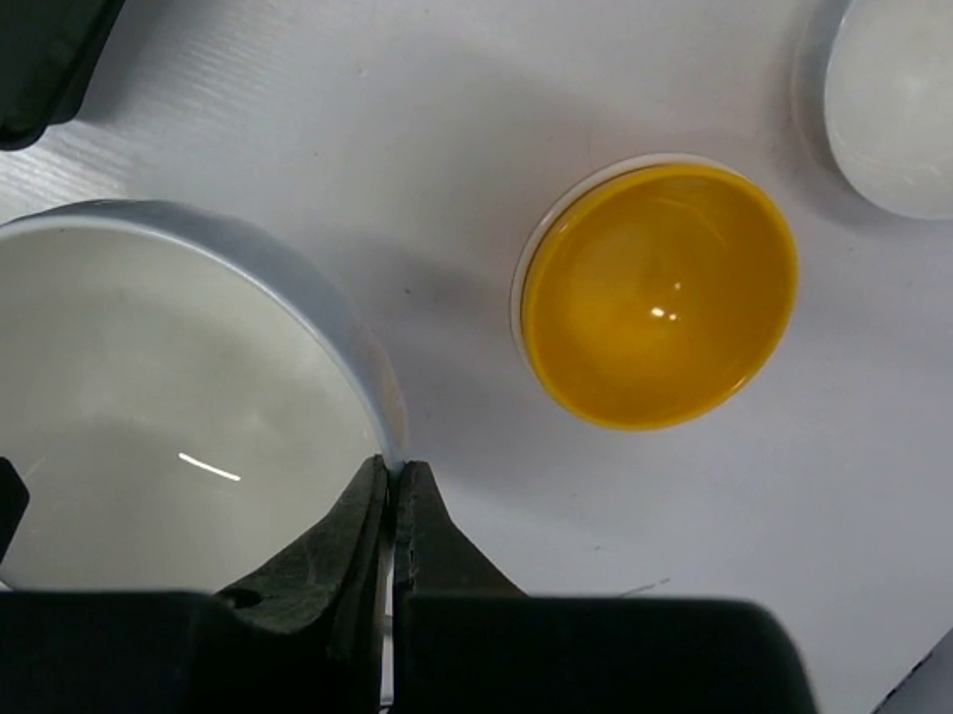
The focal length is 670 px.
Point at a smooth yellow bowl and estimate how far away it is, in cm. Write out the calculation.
Location: (658, 292)
Edges: (522, 297), (793, 297)
Apparent span = 793 - 522 = 271 px
True span: about 11.3 cm
Distance = focal length * true span / apparent span = 670 * 11.3 / 271 = 27.9 cm
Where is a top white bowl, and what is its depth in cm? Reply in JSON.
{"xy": [890, 69], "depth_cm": 29.9}
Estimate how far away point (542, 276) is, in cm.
25.9
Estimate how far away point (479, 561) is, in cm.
8.8
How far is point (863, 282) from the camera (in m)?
0.342
